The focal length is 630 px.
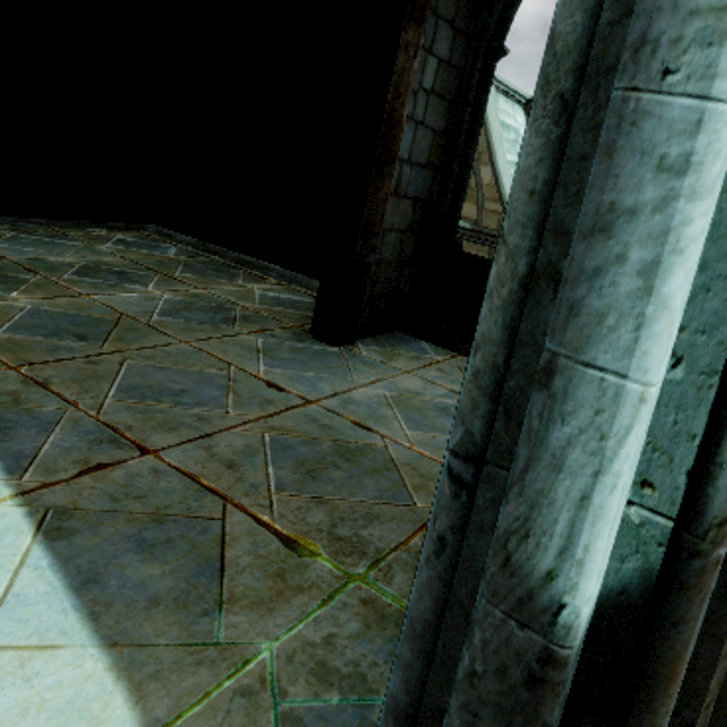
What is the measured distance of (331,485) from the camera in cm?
318

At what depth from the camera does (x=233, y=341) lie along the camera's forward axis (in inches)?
195

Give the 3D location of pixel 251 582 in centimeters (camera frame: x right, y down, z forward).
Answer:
(-39, 76, 242)

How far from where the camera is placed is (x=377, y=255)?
551cm

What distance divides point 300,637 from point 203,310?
12.6 ft

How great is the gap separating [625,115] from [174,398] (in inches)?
133

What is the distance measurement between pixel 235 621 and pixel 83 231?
22.3 feet

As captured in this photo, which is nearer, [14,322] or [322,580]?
[322,580]

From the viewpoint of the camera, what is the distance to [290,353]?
496cm

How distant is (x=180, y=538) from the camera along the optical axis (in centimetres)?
258

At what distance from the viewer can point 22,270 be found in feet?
18.5

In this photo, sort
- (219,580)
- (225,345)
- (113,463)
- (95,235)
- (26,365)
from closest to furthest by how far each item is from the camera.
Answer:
(219,580) < (113,463) < (26,365) < (225,345) < (95,235)

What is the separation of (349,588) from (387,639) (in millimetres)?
268

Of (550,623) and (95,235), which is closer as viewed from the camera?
(550,623)

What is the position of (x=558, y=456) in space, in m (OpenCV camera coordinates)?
(0.26, 0.12, 0.85)

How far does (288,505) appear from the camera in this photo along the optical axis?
2943 mm

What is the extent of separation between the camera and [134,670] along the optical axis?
1.98 metres

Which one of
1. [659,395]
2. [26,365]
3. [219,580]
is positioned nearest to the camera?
[659,395]

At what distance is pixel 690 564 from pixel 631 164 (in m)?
0.54

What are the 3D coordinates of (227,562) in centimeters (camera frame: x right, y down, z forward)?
(-49, 72, 250)

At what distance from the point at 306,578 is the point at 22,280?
4.12 meters

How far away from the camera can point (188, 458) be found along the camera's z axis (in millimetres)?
3164

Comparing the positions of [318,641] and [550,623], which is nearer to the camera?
[550,623]
